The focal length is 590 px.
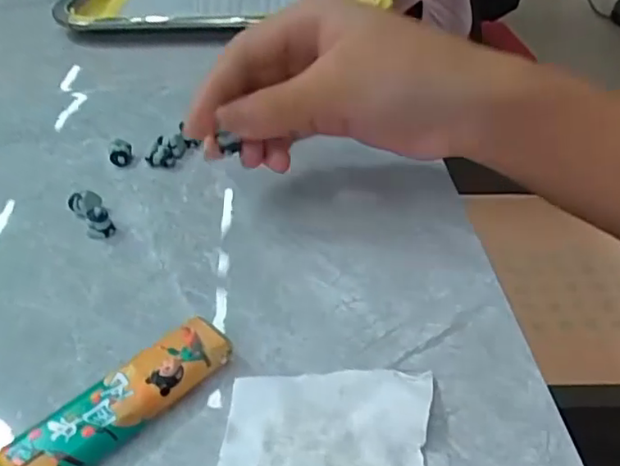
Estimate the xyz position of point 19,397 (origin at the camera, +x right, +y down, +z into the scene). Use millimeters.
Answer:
(-100, 57, 203)

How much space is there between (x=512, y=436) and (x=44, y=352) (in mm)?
167

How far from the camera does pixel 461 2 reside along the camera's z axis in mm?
961

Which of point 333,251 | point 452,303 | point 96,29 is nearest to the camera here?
point 452,303

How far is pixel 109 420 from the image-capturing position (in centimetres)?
18.4

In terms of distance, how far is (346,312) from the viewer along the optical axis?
231mm

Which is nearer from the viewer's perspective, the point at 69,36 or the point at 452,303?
the point at 452,303

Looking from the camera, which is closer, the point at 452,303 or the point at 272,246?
the point at 452,303

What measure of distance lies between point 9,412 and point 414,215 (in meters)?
0.184

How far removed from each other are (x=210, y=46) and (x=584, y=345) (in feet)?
1.510

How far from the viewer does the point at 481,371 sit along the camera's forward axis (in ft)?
0.684

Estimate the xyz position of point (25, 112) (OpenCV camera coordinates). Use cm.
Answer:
(-17.4, -7.4, 36.2)

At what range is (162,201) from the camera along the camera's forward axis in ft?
0.950

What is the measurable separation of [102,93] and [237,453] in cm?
26.9

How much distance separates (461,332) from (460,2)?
2.844 ft

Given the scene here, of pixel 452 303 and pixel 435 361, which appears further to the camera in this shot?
pixel 452 303

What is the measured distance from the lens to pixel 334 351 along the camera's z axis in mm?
216

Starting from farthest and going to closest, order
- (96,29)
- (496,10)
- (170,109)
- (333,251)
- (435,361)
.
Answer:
(496,10), (96,29), (170,109), (333,251), (435,361)

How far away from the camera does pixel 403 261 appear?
0.832 feet

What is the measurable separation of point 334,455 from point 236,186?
149 mm

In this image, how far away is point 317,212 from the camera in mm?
280

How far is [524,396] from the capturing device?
0.200 meters

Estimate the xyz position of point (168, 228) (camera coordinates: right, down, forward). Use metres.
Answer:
(-0.066, -0.002, 0.273)
